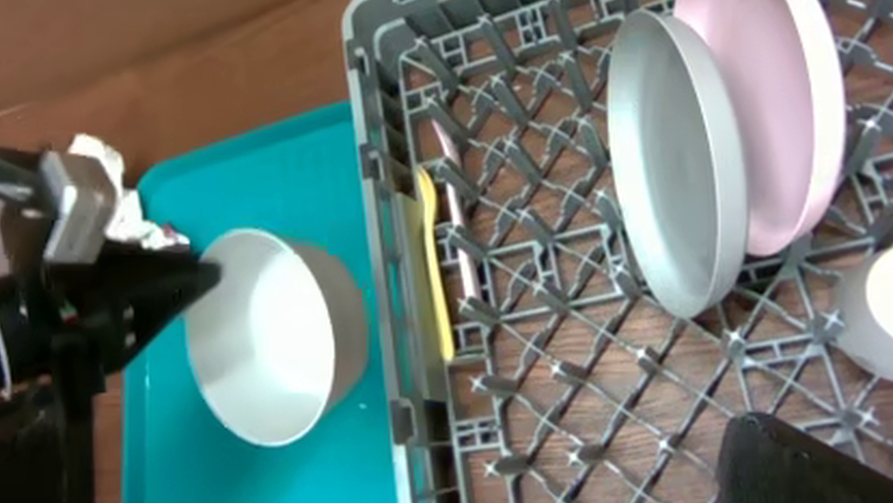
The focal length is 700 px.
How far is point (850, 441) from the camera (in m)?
0.42
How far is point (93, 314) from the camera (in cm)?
34.0
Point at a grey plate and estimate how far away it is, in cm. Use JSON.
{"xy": [671, 121], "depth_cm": 43.4}
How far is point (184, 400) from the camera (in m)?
0.65
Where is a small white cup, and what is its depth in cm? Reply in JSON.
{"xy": [279, 322], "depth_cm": 43.3}
